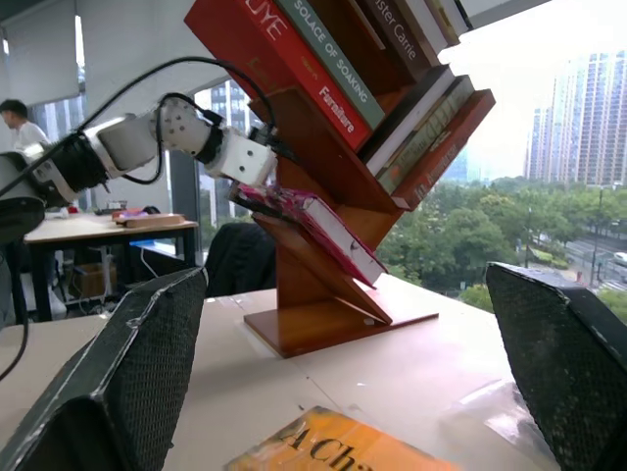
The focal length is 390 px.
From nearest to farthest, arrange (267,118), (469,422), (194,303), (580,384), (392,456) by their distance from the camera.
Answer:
(580,384), (194,303), (392,456), (469,422), (267,118)

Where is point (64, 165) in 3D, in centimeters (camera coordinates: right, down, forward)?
(-23.7, -6.8, 37.0)

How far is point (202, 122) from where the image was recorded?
0.417 meters

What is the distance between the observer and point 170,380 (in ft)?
0.248

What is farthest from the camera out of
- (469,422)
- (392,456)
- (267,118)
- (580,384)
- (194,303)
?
(267,118)

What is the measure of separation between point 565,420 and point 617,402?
0.014 m

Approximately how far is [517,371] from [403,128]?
41.4cm

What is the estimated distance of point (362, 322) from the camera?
1.848ft

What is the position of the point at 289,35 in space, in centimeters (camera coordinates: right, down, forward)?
(-1.8, -19.5, 37.5)

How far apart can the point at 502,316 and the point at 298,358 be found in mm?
418

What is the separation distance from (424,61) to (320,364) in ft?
1.270

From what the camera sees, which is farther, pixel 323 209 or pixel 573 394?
pixel 323 209

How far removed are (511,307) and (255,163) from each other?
0.363 m

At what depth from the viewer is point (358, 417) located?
0.341 metres

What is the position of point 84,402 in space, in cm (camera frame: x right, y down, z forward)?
(-3.3, 2.5, 5.6)

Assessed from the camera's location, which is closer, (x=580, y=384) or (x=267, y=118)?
(x=580, y=384)

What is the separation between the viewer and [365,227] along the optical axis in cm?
51.5

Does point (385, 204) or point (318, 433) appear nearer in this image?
point (318, 433)

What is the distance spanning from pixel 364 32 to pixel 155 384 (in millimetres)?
452

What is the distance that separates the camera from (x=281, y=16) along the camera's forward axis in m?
0.369

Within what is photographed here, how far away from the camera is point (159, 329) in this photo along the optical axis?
7.2 centimetres

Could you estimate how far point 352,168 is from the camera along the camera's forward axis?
1.473 ft

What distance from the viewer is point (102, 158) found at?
383mm
